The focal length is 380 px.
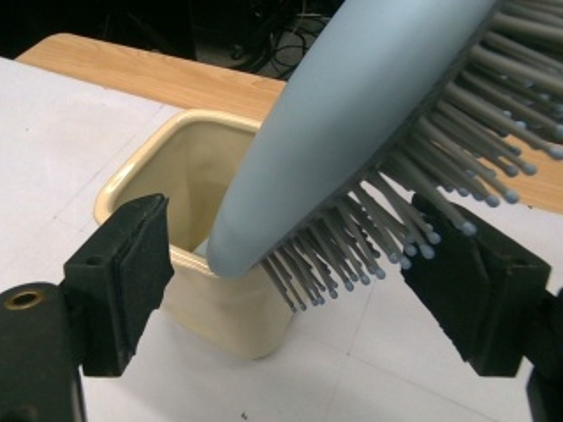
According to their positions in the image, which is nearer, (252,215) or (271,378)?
(252,215)

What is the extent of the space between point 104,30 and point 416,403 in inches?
56.90

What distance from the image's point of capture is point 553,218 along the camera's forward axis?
0.269m

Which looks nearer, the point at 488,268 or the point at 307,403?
the point at 488,268

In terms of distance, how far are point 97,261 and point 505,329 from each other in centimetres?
8.0

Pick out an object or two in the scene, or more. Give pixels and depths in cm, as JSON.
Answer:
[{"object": "brush", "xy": [350, 115], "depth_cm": 6.2}, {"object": "cup", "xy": [175, 176], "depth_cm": 20.0}]

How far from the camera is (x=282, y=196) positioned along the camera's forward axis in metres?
0.066

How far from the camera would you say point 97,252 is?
7.3 centimetres

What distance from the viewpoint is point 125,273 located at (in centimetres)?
7.5

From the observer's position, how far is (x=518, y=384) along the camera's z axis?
207 mm

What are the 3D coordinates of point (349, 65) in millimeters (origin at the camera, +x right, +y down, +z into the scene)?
(10, -23, 60)

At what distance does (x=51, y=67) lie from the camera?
0.455 metres

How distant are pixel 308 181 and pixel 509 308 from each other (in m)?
0.046

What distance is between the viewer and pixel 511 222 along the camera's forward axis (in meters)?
0.269

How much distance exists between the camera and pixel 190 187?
0.215 m

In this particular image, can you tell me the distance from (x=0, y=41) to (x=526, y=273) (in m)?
1.361

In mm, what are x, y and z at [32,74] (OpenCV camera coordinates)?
(-284, -156, 414)
